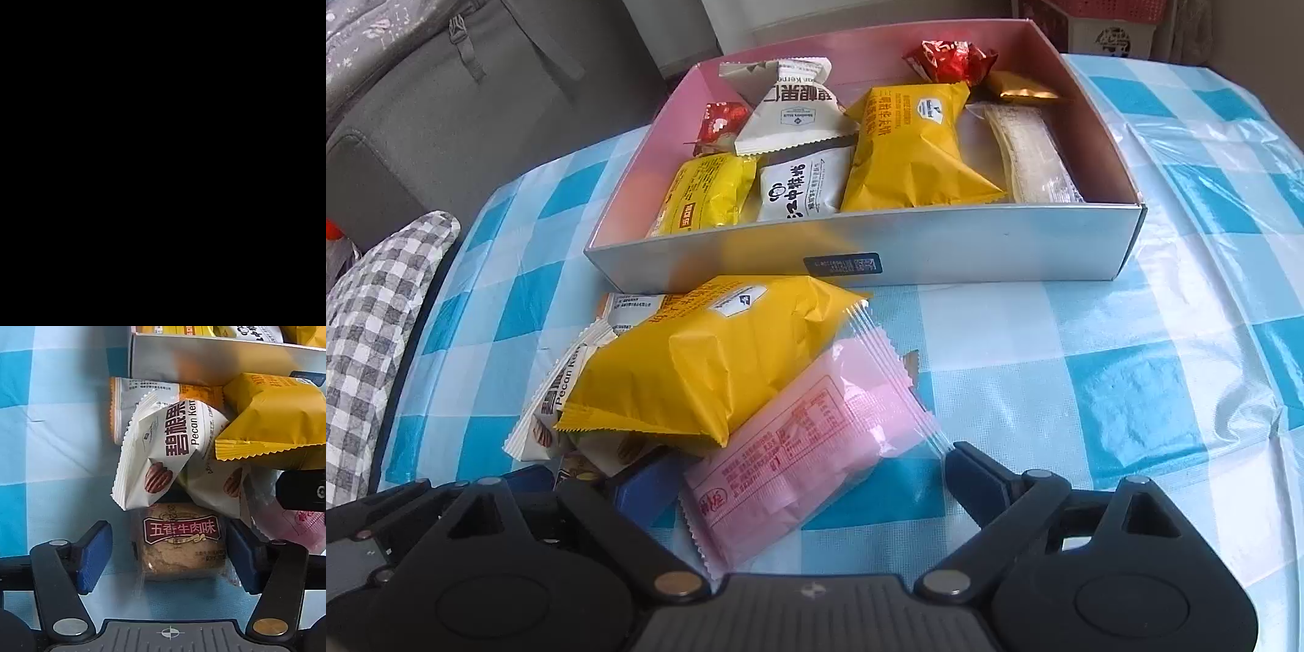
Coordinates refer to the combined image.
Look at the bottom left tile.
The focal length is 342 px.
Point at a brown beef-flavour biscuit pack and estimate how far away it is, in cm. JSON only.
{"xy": [180, 541], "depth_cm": 14.4}
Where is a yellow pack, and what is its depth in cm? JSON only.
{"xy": [285, 422], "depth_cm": 14.2}
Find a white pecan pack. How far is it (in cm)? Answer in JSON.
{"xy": [167, 449], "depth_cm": 14.7}
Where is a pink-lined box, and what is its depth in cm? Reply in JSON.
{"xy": [263, 362], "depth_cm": 21.5}
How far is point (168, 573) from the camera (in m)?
0.142
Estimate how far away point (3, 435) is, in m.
0.190
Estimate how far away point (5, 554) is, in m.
0.150
